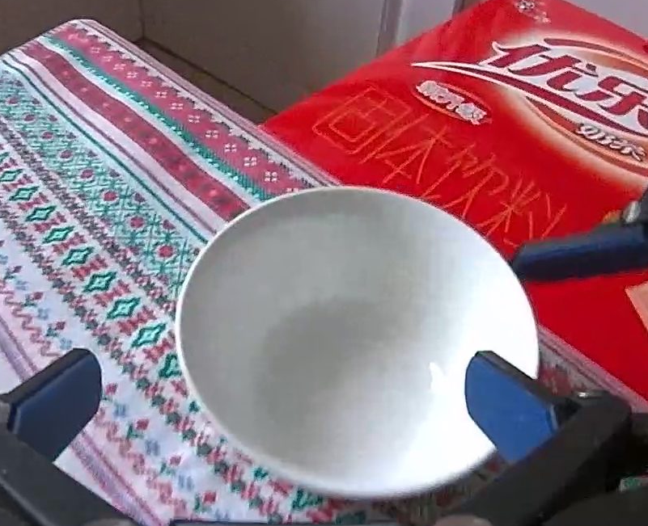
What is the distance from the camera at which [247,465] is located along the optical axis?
0.675 feet

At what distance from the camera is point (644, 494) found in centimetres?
6.5

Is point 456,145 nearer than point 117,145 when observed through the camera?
No

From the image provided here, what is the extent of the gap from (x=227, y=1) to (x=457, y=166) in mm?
717

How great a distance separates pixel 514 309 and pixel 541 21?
34.5 centimetres

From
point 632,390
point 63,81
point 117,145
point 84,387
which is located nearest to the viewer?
point 84,387

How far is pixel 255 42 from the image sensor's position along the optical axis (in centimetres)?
91.7

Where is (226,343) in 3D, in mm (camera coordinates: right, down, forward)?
(-31, 26, 193)

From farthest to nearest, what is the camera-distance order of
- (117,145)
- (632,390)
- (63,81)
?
(63,81), (117,145), (632,390)

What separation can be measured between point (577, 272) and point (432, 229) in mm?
55

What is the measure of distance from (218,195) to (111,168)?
0.058 metres

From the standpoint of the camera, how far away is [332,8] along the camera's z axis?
0.772 metres

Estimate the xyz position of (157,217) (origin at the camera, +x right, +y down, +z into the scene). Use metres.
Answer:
(-0.076, -0.020, 0.268)

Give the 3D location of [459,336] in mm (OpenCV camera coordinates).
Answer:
(48, 26, 210)

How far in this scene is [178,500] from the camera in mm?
192

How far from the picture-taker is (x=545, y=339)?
0.812ft

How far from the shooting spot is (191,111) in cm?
31.5

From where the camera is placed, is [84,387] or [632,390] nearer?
[84,387]

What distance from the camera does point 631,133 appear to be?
1.187 ft

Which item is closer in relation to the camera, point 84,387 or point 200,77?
point 84,387

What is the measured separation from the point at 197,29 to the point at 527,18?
705 millimetres

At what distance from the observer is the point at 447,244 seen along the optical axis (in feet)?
0.695

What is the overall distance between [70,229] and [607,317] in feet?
0.848
